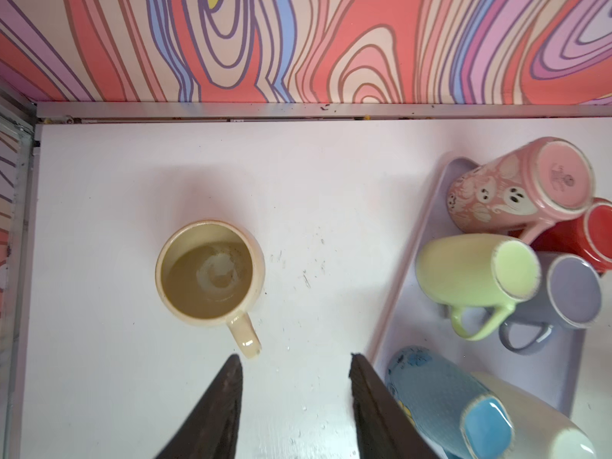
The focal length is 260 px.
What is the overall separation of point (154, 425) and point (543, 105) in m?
0.74

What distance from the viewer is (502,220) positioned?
1.027ft

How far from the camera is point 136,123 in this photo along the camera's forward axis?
1.059 feet

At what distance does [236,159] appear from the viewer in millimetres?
338

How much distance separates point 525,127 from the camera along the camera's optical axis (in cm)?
43.8

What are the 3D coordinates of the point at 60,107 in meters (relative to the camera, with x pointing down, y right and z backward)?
(-0.148, -0.318, -0.319)

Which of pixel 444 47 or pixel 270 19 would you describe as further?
pixel 444 47

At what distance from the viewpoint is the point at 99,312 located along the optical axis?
279mm

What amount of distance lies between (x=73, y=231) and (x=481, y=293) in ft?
1.49

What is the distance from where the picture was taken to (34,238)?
0.28m

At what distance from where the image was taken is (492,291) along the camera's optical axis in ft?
0.86

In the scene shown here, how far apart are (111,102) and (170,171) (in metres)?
0.13

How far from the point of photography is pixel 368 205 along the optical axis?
361mm

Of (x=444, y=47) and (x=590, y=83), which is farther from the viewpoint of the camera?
(x=590, y=83)

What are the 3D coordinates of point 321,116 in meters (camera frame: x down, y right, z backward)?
(-0.161, 0.023, -0.390)

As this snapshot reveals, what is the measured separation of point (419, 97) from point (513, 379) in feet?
1.32

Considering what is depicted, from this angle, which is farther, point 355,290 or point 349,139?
point 349,139

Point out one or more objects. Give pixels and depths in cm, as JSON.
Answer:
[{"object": "handle", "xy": [245, 341], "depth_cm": 23.3}, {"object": "beige mug", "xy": [209, 270], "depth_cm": 29.4}]
